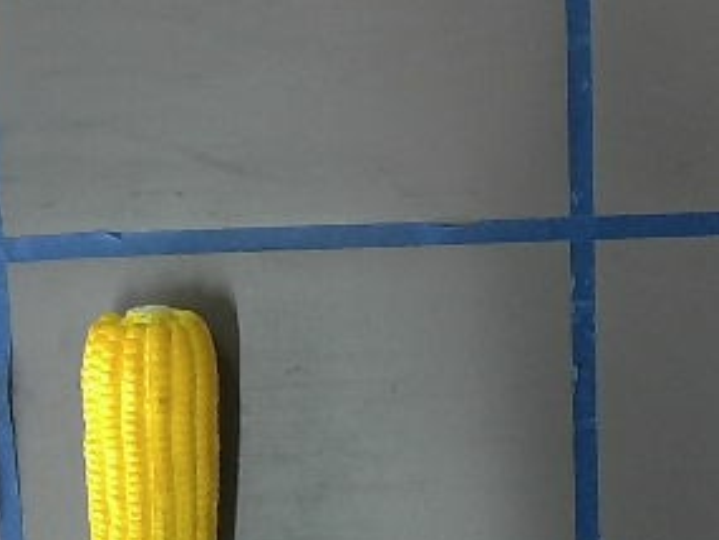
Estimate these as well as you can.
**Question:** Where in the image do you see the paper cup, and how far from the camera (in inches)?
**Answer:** I can't spot any paper cup.

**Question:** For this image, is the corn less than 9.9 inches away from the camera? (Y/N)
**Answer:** N

